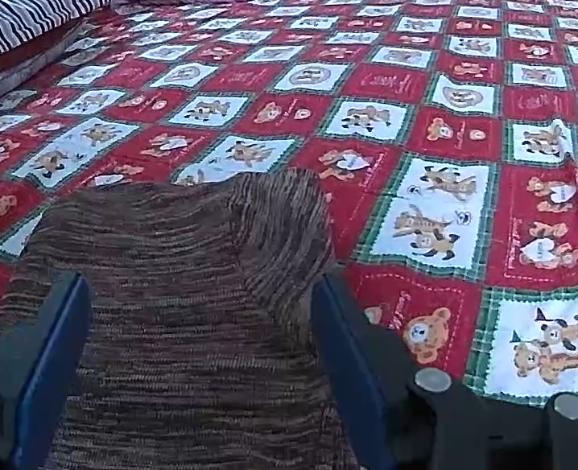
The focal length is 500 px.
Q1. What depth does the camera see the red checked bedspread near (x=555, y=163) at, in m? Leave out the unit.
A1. 0.41

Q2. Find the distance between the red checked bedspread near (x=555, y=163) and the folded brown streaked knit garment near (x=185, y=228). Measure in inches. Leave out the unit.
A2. 13

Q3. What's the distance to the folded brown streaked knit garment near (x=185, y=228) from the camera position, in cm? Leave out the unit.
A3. 32

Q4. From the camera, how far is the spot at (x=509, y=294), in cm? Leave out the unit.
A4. 30

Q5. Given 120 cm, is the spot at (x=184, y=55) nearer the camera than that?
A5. yes

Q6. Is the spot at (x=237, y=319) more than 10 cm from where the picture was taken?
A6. yes

